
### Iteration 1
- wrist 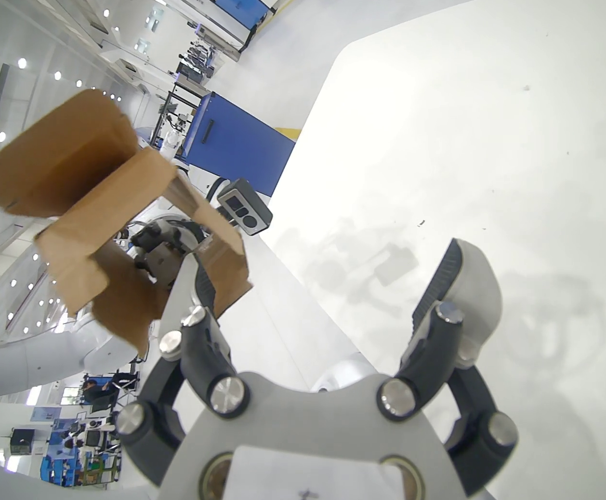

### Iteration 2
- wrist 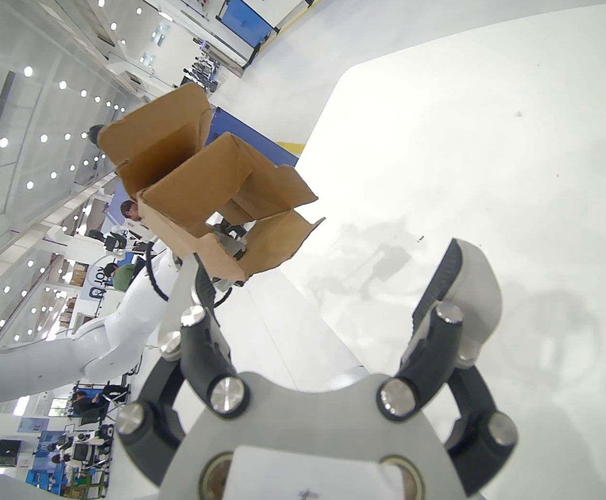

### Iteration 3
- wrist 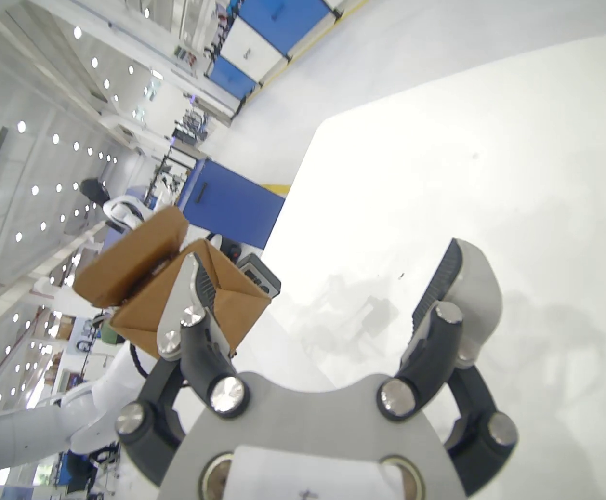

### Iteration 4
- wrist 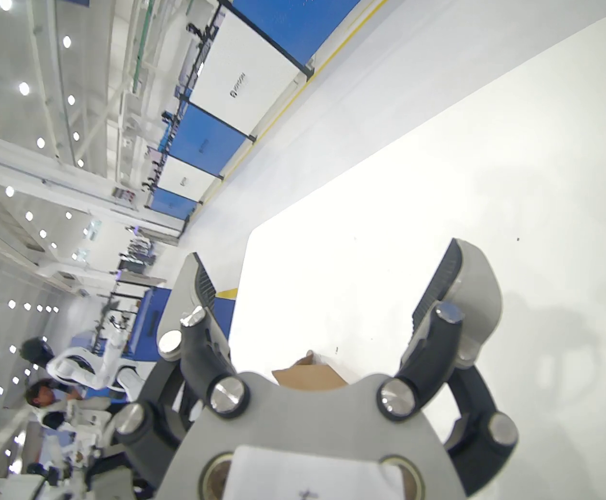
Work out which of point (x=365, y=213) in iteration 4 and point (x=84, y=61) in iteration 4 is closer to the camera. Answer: That would be point (x=365, y=213) in iteration 4.
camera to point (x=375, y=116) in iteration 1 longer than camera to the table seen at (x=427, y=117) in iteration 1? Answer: Yes
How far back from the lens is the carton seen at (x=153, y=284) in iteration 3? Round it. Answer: 16 centimetres or so.
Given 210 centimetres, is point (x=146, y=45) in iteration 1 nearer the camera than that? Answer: No
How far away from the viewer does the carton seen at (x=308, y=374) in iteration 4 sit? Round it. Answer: Depth: 37 centimetres.
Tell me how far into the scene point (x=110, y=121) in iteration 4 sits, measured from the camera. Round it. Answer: 439 centimetres from the camera.
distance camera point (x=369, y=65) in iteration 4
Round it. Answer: I'd estimate 178 centimetres.
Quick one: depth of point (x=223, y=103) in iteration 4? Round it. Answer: The depth is 317 centimetres.
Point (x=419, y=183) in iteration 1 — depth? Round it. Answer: About 34 centimetres from the camera.
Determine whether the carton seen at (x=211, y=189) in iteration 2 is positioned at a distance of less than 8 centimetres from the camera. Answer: No
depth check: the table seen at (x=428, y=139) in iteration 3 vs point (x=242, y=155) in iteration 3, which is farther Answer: Point (x=242, y=155) in iteration 3 is deeper.
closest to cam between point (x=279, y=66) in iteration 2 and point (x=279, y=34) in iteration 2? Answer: Should be point (x=279, y=66) in iteration 2.
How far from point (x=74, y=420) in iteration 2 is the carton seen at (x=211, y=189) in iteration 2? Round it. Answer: Somewhere around 605 centimetres.
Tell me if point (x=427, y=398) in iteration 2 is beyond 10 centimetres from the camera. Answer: No
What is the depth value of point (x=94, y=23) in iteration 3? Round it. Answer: Maybe 332 centimetres.
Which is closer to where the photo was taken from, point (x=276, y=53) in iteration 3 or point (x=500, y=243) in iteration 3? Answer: I'd say point (x=500, y=243) in iteration 3.
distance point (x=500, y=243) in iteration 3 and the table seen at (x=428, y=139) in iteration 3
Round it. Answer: Close to 23 centimetres.
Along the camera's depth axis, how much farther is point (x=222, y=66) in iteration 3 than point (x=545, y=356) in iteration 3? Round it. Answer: Looks like 420 centimetres.
